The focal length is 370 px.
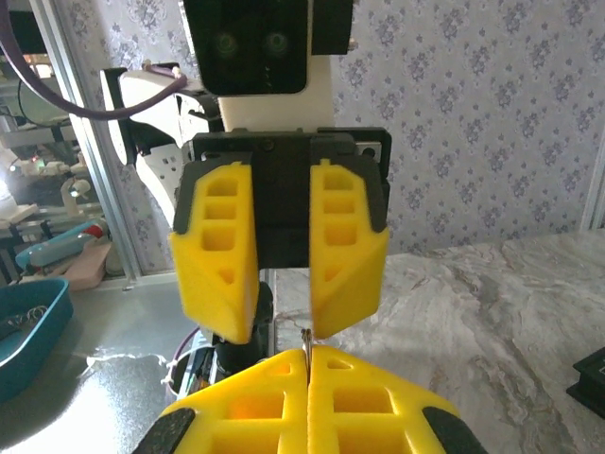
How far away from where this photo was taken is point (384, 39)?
65.3 centimetres

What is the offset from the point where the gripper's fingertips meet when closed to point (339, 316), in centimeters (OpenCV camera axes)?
(1.0, -0.9, 1.8)

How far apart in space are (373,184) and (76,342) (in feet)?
2.132

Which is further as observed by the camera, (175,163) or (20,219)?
(20,219)

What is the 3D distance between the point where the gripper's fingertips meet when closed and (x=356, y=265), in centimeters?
3.4

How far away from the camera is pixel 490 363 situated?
1.581 feet

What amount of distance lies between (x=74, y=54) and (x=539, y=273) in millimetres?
902

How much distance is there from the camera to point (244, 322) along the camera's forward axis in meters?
0.104

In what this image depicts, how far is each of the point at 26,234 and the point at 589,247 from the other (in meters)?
1.448

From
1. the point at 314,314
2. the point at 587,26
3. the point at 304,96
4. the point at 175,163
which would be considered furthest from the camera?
the point at 587,26

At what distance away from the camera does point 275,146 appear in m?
0.157

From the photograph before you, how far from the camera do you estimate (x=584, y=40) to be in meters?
0.681

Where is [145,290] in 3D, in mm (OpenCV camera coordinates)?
(-315, 126, 730)

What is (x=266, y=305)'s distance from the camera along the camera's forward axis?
46.3 centimetres

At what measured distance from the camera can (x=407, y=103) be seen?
0.701m

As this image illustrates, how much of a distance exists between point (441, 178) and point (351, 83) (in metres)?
0.273

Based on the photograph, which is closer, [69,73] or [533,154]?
[69,73]

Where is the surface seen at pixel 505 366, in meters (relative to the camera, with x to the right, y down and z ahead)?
(0.261, 0.180, 0.475)

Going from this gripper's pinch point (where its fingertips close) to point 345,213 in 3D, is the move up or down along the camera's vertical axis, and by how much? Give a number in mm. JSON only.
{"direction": "up", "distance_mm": 40}

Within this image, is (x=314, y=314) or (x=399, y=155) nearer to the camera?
(x=314, y=314)

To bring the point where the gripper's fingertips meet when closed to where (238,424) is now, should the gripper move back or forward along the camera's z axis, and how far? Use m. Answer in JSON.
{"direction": "back", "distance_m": 0.033}

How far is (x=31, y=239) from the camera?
110.9 centimetres

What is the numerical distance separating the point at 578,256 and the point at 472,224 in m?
0.202

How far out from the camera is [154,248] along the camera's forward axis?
0.790 metres

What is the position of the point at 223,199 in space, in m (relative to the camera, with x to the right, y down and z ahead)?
(-0.028, -0.010, 0.129)

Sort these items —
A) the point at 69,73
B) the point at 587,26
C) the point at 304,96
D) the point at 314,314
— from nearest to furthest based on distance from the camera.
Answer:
the point at 314,314, the point at 304,96, the point at 69,73, the point at 587,26

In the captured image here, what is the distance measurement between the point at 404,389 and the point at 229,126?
0.139 m
